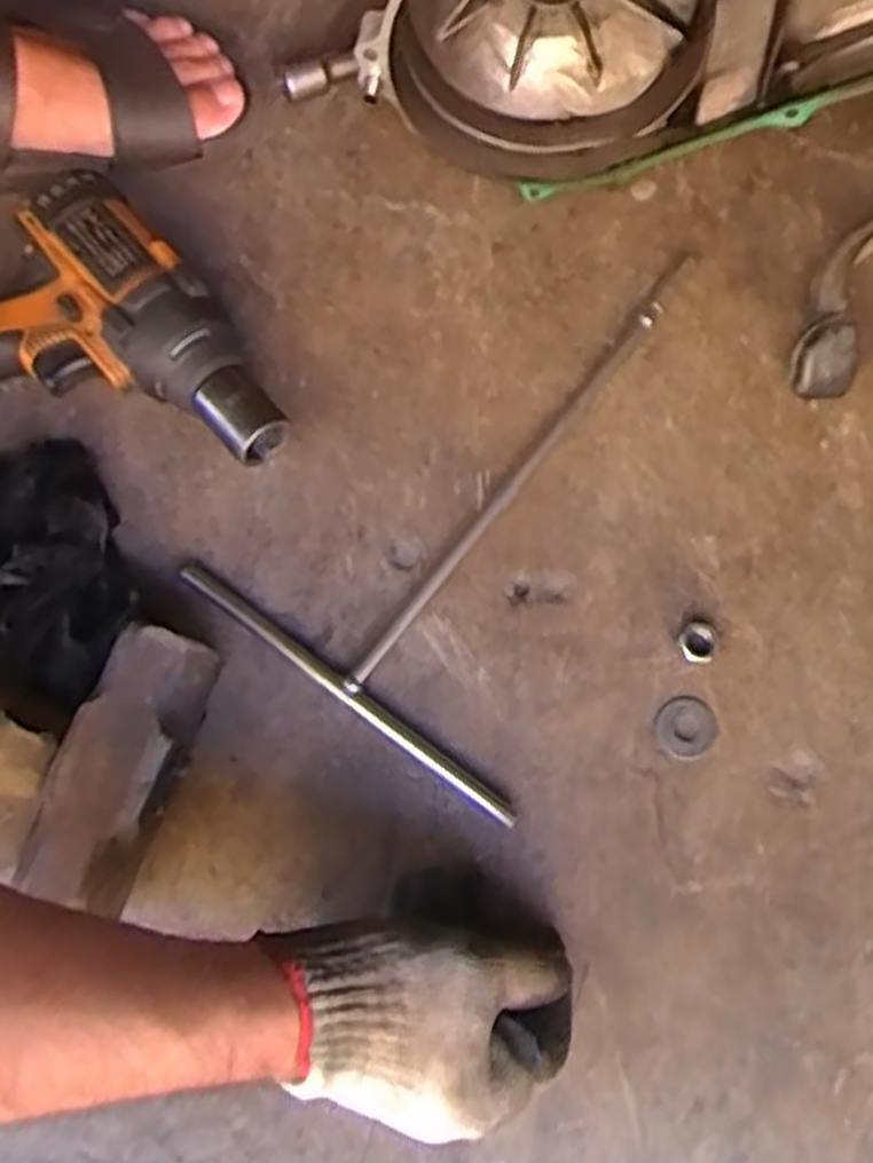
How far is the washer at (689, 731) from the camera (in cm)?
43.2
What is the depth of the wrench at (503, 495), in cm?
45.6
